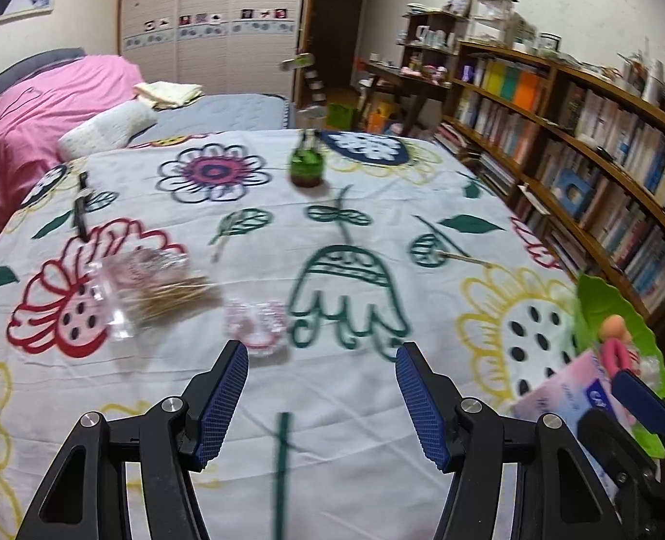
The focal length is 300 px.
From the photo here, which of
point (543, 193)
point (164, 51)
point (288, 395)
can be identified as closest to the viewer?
point (288, 395)

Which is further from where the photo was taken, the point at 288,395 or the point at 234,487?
the point at 288,395

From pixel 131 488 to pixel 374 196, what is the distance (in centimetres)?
37.0

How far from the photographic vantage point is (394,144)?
485 mm

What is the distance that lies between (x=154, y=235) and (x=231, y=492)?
0.23 meters

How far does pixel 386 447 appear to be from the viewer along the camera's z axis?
0.16 m

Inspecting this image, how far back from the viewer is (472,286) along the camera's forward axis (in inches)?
10.70

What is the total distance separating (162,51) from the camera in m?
2.34

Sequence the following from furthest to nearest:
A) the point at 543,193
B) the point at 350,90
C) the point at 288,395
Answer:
the point at 350,90
the point at 543,193
the point at 288,395

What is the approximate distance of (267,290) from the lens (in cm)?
23.1

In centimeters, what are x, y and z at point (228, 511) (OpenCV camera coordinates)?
(-5.6, 13.5, 11.7)

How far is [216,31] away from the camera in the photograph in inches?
92.69

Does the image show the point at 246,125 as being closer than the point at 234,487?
No

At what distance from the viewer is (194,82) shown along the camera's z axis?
8.925ft

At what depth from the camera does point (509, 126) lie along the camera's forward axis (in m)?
1.11

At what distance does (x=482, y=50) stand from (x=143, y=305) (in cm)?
177.1

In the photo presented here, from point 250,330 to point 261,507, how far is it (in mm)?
121

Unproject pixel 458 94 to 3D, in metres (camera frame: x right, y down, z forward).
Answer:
(0.759, -1.037, 1.428)

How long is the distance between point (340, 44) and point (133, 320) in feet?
17.15

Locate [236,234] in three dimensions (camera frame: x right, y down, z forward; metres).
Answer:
(-0.090, -0.033, 0.268)

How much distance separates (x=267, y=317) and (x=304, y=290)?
0.04 m

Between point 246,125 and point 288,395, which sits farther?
point 246,125

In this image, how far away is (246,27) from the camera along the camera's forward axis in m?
2.39
